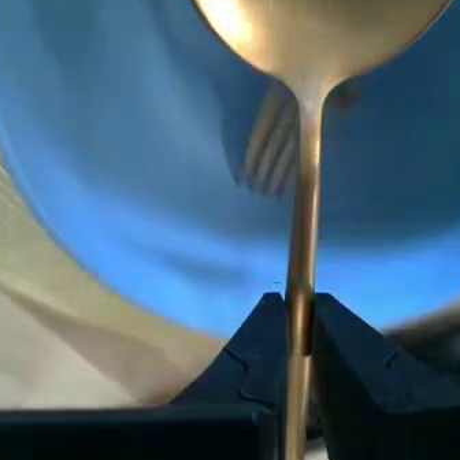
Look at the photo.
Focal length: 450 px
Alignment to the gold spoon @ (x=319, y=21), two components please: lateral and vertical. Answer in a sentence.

In its own frame, the gripper should go toward the gold spoon @ (x=319, y=21) by 0.3 centimetres to the right and 6.6 centimetres up.

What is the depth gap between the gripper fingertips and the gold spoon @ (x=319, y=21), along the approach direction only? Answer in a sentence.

Projected onto the approach axis, the distance from the fingertips to the gold spoon @ (x=319, y=21) comes to 1.8 centimetres.

